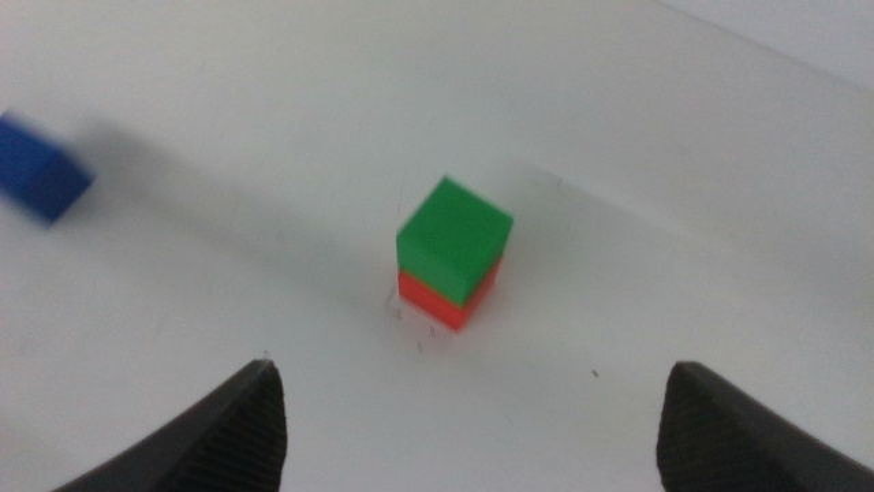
Q1. In the photo, is the blue cube seen at (44, 179) right or left of the green cube seen at (454, 234)? Format: JSON
A1. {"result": "left"}

Q2. Quick check: is the green cube seen at (454, 234) more than 7 cm wide? Format: JSON
A2. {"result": false}

